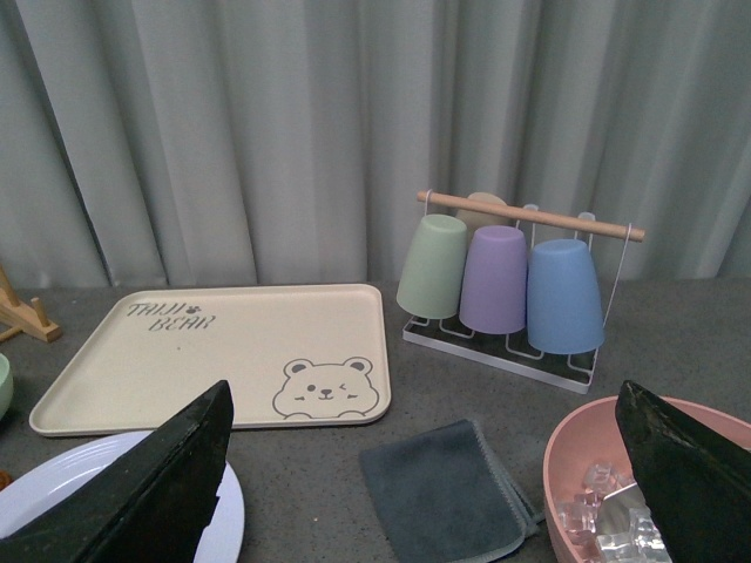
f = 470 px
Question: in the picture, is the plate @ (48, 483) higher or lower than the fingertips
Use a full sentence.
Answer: The plate @ (48, 483) is lower in the picture.

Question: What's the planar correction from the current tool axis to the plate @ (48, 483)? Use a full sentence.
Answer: To center the plate @ (48, 483) on the tool axis, the gripper moves 29.3 centimeters to the left and 27.9 centimeters down.

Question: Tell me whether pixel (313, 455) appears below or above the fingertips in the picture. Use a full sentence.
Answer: Pixel (313, 455) appears below the fingertips in the picture.

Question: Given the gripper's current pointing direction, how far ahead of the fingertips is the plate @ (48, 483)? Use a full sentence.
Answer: The gripper's remaining advance to be level with the plate @ (48, 483) is 18.6 centimeters.

